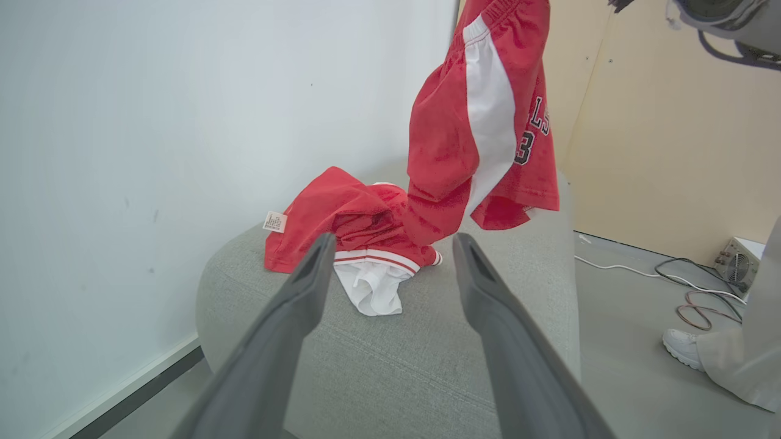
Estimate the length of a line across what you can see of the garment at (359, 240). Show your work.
True size ≈ 20.6 cm
Opposite edges: (288, 207), (420, 268)
Size in pixels = √((420 - 288)² + (268 - 207)²) = 145 px
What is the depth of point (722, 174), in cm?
98.7
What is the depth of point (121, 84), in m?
0.382
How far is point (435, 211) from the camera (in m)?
0.262
